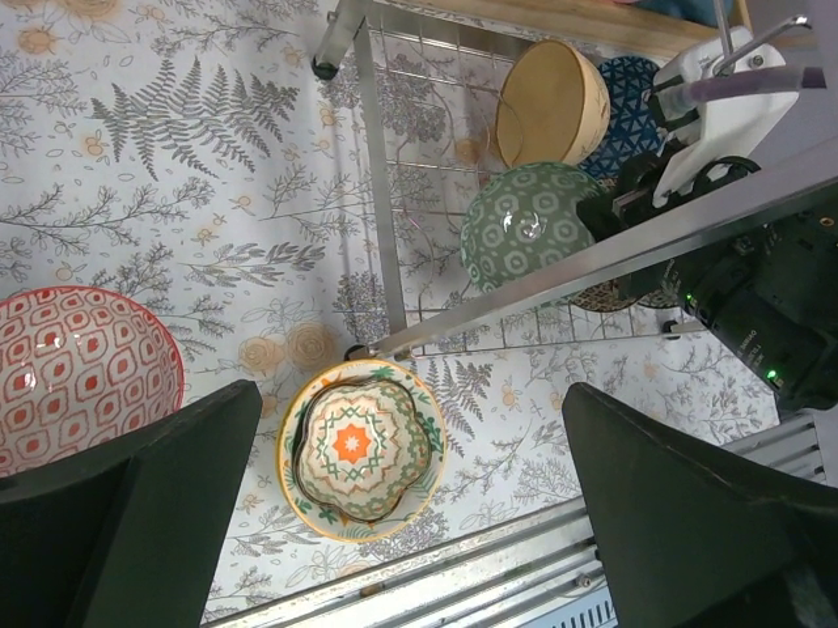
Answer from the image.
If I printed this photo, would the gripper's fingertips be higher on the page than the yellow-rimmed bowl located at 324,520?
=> yes
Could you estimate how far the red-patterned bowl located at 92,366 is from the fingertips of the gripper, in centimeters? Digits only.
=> 28.3
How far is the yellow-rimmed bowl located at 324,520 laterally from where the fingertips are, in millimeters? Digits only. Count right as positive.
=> -61
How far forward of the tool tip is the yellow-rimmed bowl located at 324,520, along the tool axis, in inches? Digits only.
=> 1.3
